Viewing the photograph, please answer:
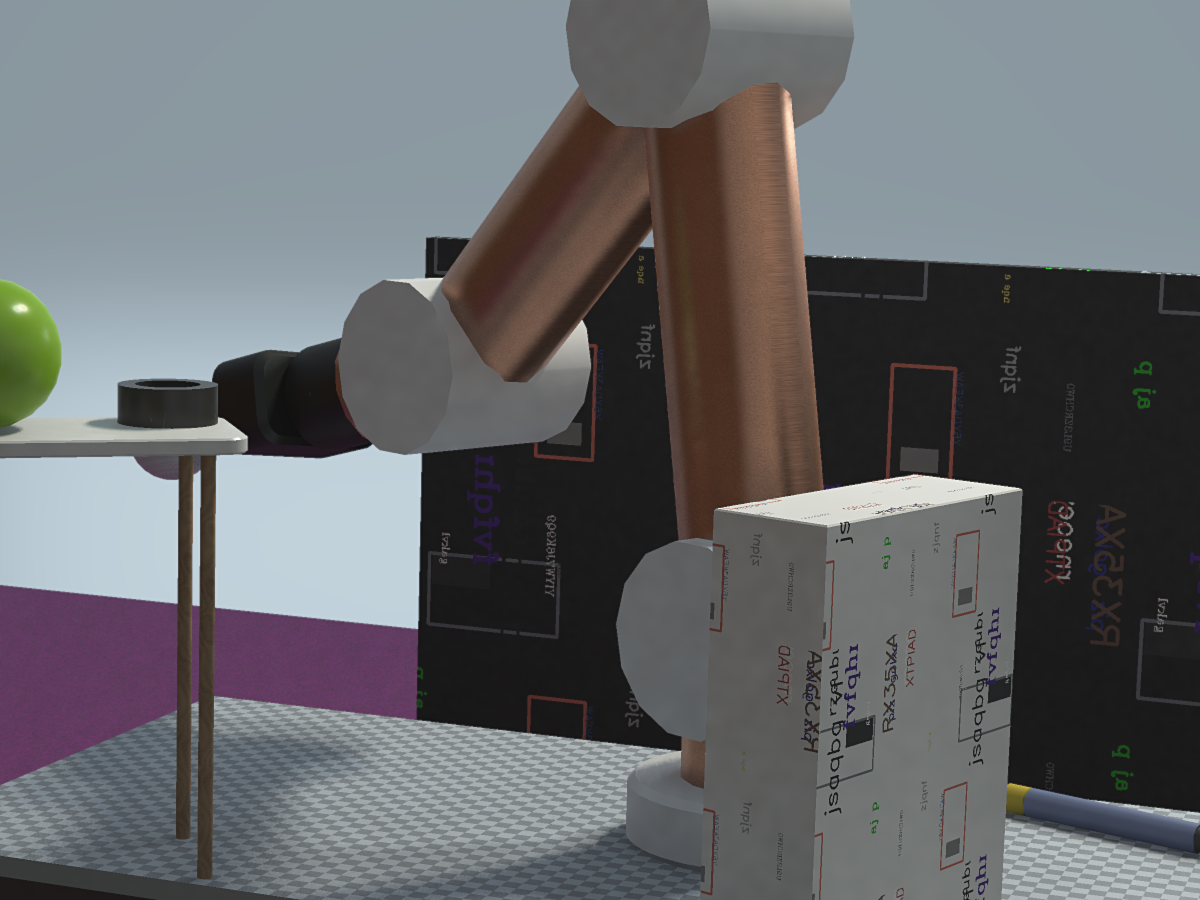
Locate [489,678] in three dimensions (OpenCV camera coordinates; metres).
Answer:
(-0.083, 0.172, 1.936)

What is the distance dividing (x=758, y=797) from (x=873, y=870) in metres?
0.066

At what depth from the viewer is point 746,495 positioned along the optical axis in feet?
4.192

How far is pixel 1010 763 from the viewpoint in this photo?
1.805m

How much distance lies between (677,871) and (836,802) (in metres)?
0.209

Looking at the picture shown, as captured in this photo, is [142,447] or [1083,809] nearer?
[142,447]

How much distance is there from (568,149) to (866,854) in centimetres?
42.9

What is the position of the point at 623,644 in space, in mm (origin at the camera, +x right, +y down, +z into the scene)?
(12, 99, 1312)

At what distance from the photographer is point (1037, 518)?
5.835 feet

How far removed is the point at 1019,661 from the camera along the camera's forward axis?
5.888 feet

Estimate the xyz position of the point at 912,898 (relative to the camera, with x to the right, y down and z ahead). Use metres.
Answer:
(0.140, 0.200, 1.145)

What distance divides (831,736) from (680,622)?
0.213m

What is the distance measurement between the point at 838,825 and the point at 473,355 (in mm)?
443

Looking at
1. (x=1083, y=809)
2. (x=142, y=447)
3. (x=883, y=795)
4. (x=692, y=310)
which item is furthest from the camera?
(x=1083, y=809)

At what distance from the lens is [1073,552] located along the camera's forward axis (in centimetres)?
177.3

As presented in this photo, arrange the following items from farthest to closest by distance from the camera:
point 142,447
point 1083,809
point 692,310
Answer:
point 1083,809
point 692,310
point 142,447

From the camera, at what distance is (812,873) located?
3.543 ft

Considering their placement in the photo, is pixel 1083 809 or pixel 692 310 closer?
pixel 692 310

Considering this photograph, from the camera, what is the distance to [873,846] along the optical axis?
1115mm

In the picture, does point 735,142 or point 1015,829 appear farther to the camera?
point 1015,829

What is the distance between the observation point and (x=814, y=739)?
1.073 meters

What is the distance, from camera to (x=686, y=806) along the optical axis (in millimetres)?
1276

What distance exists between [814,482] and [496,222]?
0.243 meters
